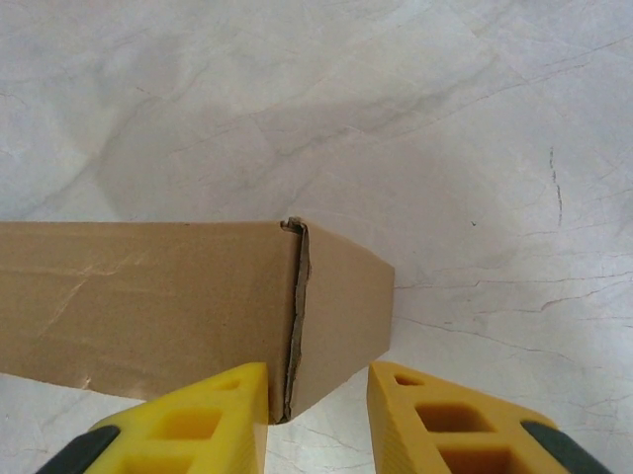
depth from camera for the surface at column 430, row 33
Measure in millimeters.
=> About 254 millimeters
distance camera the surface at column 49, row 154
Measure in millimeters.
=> About 364 millimeters
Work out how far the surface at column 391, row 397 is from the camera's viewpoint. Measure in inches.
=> About 2.8 inches
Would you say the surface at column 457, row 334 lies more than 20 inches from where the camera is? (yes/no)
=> No
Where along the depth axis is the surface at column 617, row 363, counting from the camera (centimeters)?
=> About 19.3 centimeters
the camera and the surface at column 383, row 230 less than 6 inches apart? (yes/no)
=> No
